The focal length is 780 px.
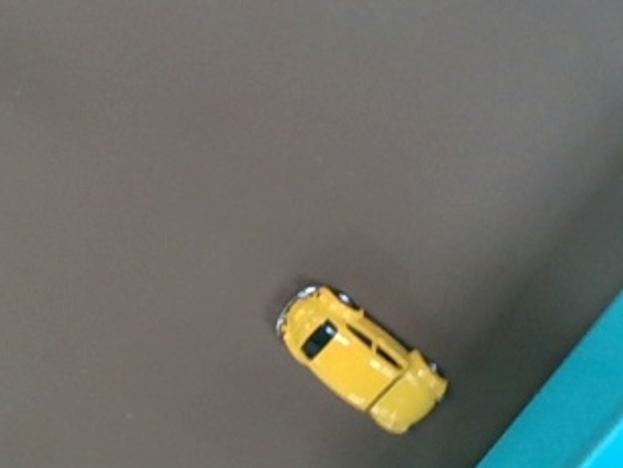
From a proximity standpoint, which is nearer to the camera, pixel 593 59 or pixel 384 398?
pixel 593 59

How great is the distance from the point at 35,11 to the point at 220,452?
0.974ft

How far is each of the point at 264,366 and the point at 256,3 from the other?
21.8 centimetres

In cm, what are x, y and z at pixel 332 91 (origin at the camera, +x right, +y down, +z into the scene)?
(1.1, -7.9, 43.6)

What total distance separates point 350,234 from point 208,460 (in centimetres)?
18.2

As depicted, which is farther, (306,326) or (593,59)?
(306,326)

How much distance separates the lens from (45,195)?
18.12 inches

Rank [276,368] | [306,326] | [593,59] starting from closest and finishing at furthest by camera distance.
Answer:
[593,59], [306,326], [276,368]

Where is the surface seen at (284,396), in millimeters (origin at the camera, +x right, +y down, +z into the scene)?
(-18, 103, 492)

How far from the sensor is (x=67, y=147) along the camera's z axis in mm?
452

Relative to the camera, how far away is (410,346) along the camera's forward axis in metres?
0.478

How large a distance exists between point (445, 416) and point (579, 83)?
212mm

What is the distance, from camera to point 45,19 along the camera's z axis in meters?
0.431

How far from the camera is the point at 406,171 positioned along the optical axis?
0.447m

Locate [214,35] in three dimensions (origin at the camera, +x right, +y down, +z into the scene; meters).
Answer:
(-0.054, -0.110, 0.429)

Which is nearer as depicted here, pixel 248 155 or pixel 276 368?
pixel 248 155

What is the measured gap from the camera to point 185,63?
435 millimetres

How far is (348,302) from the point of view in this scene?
0.466 m

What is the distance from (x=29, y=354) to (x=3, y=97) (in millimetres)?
166

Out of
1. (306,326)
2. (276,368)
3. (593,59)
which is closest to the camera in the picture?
(593,59)

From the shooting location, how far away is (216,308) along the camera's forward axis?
476 mm

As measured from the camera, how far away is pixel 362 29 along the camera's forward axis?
1.395ft

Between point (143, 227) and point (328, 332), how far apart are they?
0.416ft
